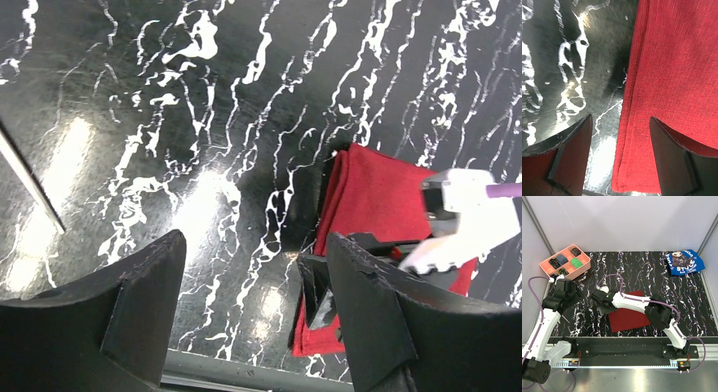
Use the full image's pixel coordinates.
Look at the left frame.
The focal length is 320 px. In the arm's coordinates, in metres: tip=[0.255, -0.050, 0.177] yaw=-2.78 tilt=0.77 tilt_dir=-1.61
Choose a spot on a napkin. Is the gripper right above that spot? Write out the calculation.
Napkin: pixel (379, 200)
Going straight down, the gripper lands at: (198, 190)
Error right in the image ≈ 0.207 m
Error up in the image ≈ -0.018 m
Image right, in the arm's axes = (cos(yaw), sin(yaw)) = (cos(-2.78), sin(-2.78)) = (-0.935, -0.354)
Image up, in the arm's axes = (-sin(yaw), cos(yaw)) = (0.354, -0.935)
Move = error right · image right + error up · image up = 0.207 · (-0.935, -0.354) + (-0.018) · (0.354, -0.935) = (-0.200, -0.056) m
Goal = tip + move = (0.255, -0.050) + (-0.200, -0.056) = (0.055, -0.106) m
Distance to move = √((-0.200)² + (-0.056)²) = 0.208 m
Lined up (within 0.02 m)? 0.208 ≥ 0.02, so no
